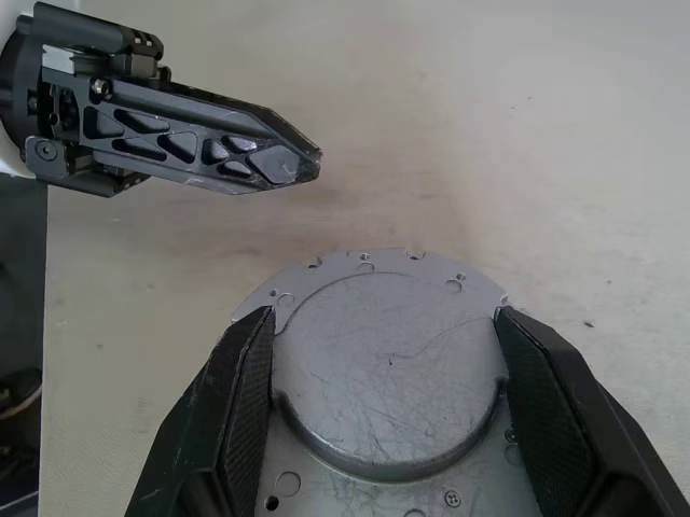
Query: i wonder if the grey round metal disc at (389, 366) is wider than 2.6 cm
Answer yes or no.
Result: yes
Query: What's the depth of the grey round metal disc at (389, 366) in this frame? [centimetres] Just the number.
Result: 9.4
